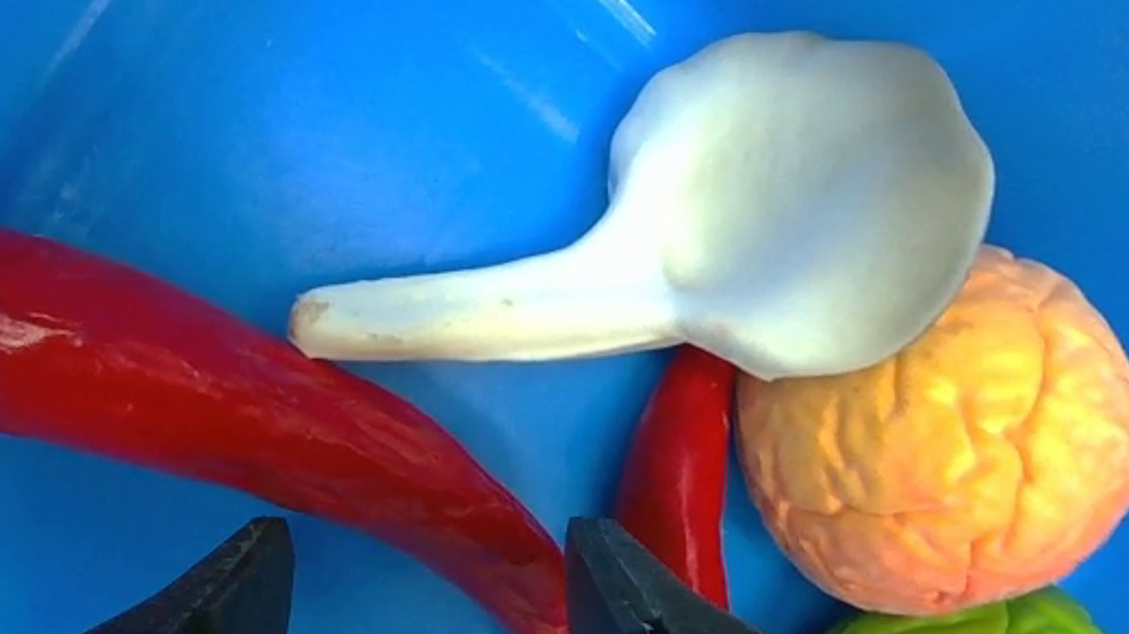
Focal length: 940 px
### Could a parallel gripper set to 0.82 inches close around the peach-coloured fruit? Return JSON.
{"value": false}

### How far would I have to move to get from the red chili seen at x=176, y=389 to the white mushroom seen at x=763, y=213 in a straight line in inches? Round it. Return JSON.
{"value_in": 4}

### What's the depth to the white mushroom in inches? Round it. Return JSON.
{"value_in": 6}

